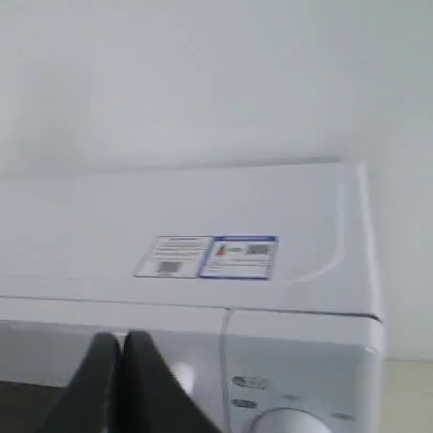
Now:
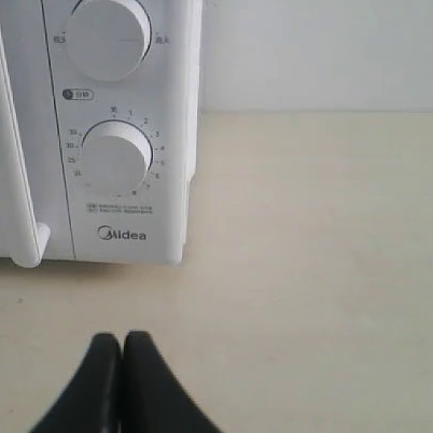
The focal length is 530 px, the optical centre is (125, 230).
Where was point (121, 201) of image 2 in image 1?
out of view
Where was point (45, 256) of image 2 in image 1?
out of view
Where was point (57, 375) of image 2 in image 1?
out of view
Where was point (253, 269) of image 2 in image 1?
out of view
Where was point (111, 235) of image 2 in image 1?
out of view
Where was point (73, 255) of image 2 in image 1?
out of view
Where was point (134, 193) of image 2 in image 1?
out of view
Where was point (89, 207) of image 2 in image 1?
out of view
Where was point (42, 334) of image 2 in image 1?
out of view
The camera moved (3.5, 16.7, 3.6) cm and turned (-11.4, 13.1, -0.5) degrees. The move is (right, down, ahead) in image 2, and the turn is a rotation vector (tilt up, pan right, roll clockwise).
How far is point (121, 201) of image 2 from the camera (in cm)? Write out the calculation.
Match in image 1: out of view, so can't triangulate
Estimated depth ≈ 36.0 cm
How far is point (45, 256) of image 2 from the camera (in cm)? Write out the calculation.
Match in image 1: out of view, so can't triangulate
Estimated depth ≈ 40.5 cm
